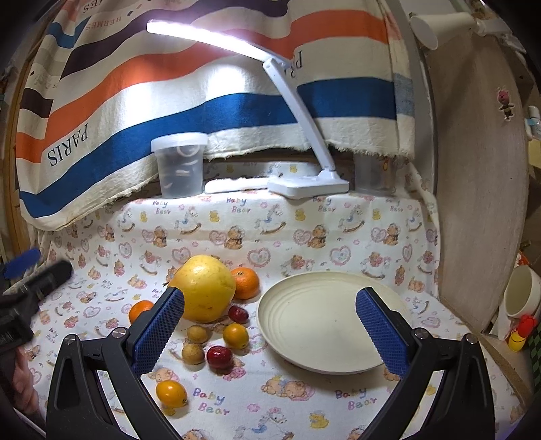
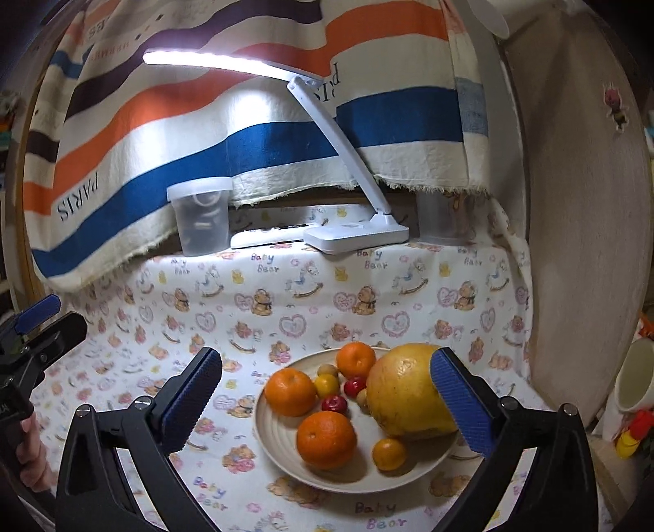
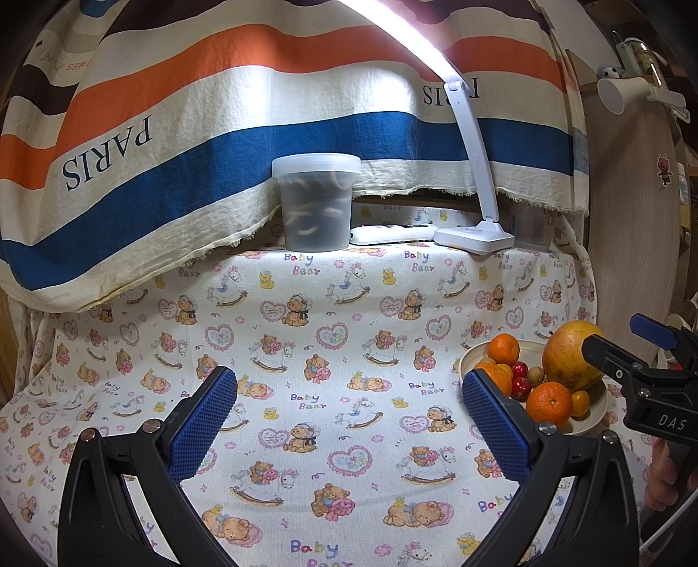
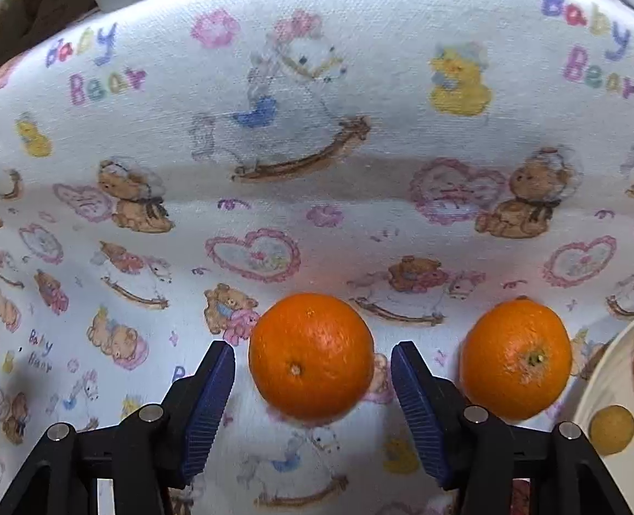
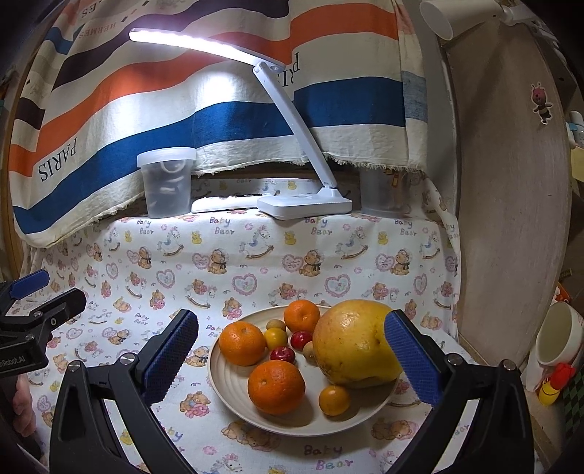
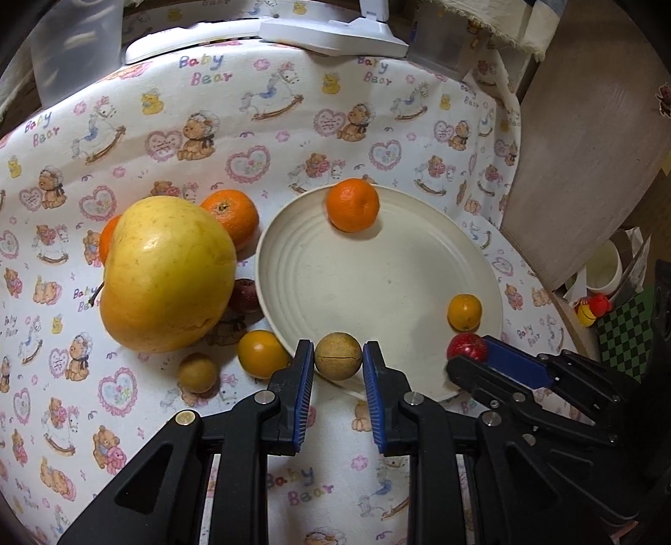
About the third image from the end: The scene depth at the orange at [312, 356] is eleven centimetres.
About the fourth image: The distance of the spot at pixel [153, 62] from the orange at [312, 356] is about ten centimetres.
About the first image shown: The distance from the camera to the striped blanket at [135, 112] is twenty-six centimetres.
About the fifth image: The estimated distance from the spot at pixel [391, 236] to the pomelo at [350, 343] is nineteen centimetres.
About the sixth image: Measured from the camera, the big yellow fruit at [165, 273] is ten centimetres away.
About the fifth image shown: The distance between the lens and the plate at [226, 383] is eighteen centimetres.
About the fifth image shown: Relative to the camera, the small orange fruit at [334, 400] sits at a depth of fifteen centimetres.
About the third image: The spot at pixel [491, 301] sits thirty-three centimetres from the camera.
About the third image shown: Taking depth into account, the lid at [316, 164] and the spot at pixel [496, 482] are thirty-three centimetres apart.
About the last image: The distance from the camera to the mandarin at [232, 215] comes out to seventeen centimetres.
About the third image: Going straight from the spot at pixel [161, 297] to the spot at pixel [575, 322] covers forty-seven centimetres.
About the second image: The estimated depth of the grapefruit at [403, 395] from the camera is fifteen centimetres.
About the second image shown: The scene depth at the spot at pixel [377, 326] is thirty-one centimetres.
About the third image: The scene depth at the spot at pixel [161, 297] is twenty-six centimetres.
